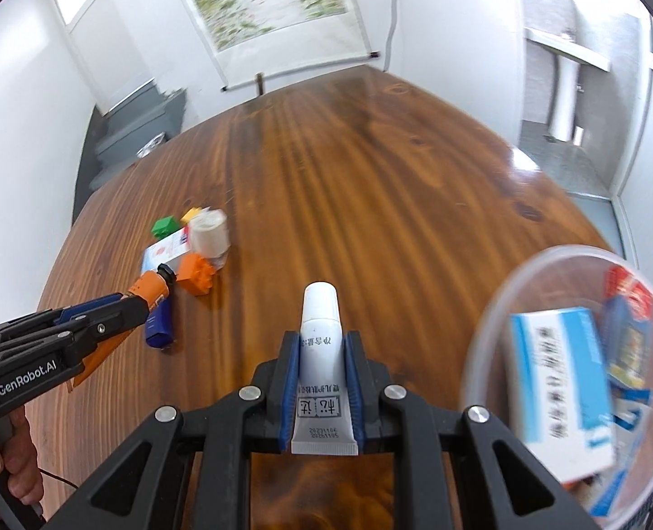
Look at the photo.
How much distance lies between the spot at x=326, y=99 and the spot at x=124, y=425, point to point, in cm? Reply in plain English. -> Just about 60.4 cm.
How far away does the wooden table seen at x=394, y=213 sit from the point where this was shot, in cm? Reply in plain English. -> That's 25.5 cm.
